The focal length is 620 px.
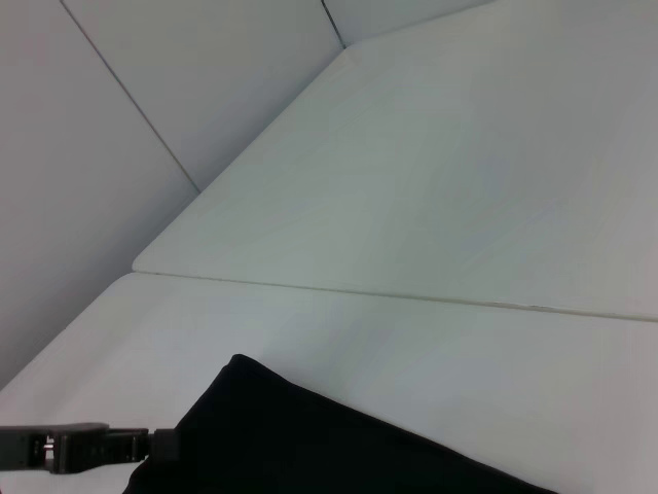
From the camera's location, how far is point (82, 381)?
66.3cm

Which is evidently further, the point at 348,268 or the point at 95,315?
the point at 95,315

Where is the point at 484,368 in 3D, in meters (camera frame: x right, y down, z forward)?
(0.097, 0.078, 0.407)

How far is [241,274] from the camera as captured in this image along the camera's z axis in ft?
2.21

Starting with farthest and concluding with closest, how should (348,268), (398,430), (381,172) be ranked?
(381,172)
(348,268)
(398,430)

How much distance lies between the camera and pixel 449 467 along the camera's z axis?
361mm

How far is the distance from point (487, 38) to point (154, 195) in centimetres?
52.3

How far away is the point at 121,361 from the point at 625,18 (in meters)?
0.66

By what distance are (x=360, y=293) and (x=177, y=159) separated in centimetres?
51.7

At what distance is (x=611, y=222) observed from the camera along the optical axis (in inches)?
17.95

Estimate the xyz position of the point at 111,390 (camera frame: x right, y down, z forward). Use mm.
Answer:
(-220, 140, 618)

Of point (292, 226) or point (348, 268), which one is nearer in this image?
point (348, 268)

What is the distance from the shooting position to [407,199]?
0.62 meters

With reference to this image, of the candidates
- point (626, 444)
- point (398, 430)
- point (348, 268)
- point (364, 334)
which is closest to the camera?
point (626, 444)

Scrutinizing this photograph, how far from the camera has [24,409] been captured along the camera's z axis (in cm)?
68.1

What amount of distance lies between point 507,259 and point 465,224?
70 millimetres

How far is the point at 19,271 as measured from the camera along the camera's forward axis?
2.723 ft

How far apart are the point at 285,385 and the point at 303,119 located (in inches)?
21.94

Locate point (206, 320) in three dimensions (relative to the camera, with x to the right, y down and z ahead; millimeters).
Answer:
(-131, 73, 633)

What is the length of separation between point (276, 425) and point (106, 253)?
540mm

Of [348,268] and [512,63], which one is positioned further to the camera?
[512,63]

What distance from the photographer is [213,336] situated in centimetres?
60.3

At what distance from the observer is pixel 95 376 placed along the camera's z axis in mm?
658
